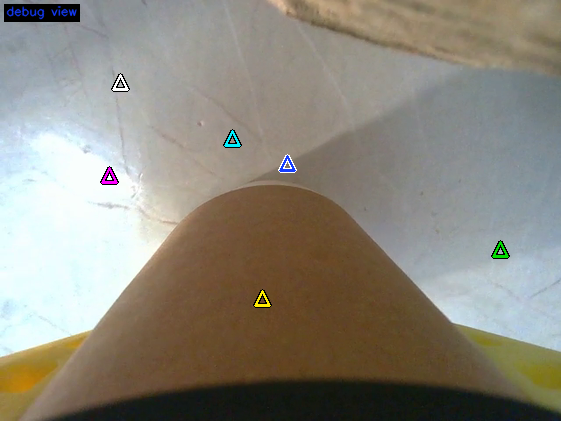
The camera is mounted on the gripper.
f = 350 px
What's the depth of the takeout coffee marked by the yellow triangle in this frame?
~2.2 in.

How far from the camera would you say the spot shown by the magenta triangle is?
~4.2 in.

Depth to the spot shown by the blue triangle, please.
~4.1 in.

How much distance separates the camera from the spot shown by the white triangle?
~3.7 in.

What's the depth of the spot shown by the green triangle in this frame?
~4.8 in.

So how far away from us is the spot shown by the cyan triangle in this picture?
~4.0 in.

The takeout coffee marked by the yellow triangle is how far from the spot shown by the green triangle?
~4.1 in.

